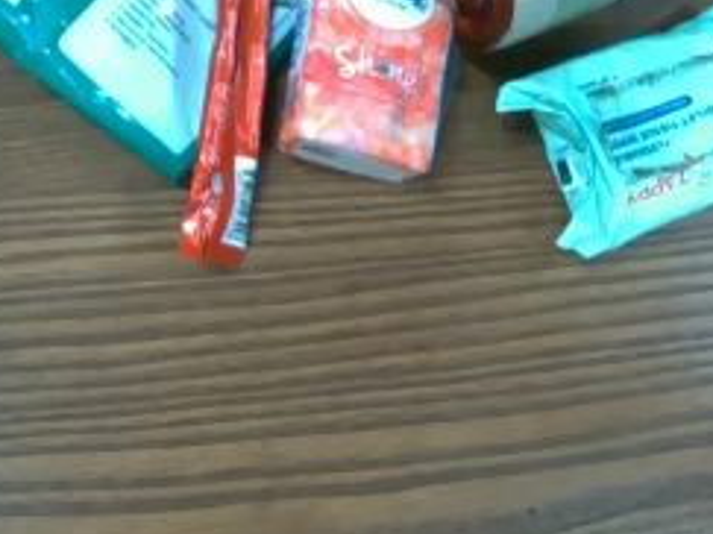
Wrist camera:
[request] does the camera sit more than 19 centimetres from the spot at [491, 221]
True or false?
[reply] true
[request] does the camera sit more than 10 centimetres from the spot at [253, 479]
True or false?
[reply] true
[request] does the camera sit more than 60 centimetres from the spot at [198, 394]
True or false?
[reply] false
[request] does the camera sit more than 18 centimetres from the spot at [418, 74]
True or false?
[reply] true
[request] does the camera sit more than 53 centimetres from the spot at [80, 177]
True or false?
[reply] false
